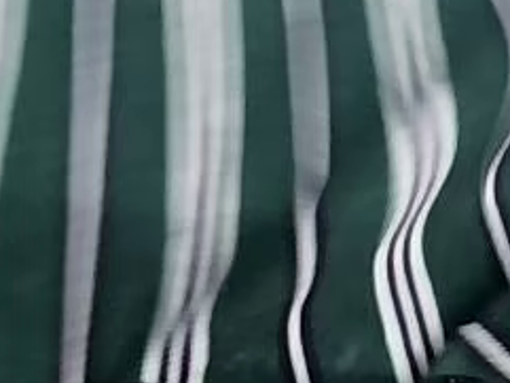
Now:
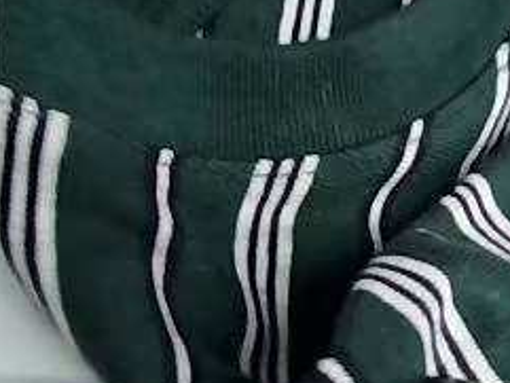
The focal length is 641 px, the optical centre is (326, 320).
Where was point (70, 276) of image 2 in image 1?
moved
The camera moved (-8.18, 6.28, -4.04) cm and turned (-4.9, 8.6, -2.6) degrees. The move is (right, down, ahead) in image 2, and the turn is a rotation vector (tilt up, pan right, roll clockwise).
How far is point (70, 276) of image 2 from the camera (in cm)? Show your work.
Match in image 1: it moved, so can't triangulate
Depth by eye ≈ 10.1 cm
